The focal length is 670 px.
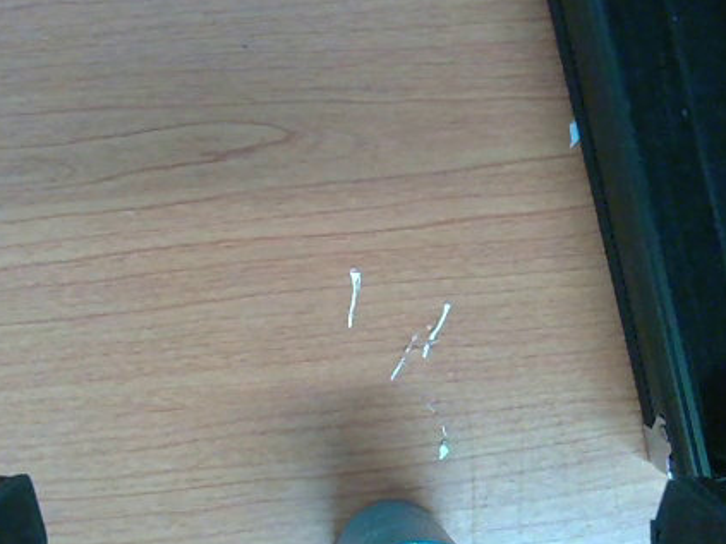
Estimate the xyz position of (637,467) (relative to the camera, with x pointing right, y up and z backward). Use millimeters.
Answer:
(94, -67, -230)

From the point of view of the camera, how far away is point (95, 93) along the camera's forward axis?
0.22m

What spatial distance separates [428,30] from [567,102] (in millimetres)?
54

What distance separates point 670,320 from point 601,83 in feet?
0.24

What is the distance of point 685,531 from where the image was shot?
88mm

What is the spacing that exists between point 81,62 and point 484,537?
210 mm

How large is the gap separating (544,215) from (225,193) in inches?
4.28

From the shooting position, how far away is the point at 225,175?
225 millimetres

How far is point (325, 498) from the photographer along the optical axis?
0.731 feet

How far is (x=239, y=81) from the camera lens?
0.23 m

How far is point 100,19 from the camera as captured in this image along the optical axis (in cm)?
22.5

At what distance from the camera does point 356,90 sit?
0.23 m

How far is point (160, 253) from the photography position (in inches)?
8.78

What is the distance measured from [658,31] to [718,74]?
2.5cm

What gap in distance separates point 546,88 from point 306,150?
0.09m

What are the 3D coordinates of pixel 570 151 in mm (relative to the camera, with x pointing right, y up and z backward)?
(71, 41, -233)

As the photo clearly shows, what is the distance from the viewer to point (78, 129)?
0.22 m

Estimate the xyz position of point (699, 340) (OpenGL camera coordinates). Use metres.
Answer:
(0.112, -0.023, -0.225)
